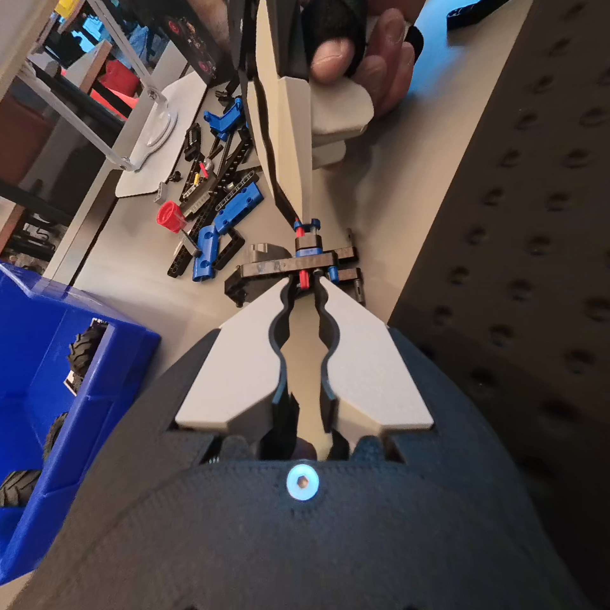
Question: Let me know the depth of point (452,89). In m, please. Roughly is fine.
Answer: ~0.18 m.

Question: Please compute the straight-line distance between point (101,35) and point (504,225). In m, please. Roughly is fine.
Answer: ~5.27 m.

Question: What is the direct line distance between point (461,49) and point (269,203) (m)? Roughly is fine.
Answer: ~0.18 m.

